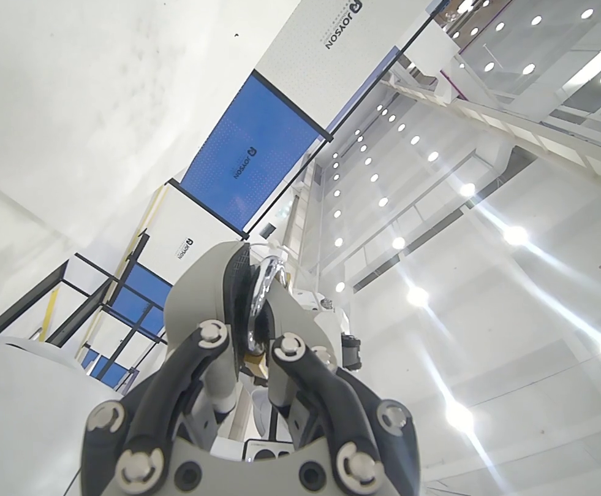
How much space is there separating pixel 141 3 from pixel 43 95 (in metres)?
0.069

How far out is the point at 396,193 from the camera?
447.62 inches

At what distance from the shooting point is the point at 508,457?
6.562 m

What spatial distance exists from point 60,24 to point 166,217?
14.268 ft

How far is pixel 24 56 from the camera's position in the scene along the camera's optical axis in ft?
0.327

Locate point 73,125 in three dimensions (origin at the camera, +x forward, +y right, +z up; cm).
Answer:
(15.5, -13.1, 7.2)

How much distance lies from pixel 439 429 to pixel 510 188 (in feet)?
23.282

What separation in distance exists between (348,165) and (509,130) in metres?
5.541

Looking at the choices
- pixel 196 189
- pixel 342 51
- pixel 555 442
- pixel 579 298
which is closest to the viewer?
pixel 342 51

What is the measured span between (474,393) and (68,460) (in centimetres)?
951.1

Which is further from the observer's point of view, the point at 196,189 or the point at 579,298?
the point at 579,298

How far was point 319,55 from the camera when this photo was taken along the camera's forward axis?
8.928 feet

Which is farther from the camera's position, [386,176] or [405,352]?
[386,176]

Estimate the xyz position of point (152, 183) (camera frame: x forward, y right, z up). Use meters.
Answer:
(0.395, -0.207, 0.093)

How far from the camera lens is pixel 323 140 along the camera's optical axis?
3151 mm

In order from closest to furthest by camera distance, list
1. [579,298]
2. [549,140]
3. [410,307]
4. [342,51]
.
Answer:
[342,51], [579,298], [549,140], [410,307]

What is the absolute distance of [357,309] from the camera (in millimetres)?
10774

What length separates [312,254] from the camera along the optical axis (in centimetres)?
1243.5

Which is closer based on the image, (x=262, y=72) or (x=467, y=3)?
(x=262, y=72)

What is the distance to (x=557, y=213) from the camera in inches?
314.35

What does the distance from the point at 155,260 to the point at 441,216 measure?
9039mm

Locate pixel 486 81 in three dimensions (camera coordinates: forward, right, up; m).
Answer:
(10.573, 6.129, 5.472)

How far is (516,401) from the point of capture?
6957mm
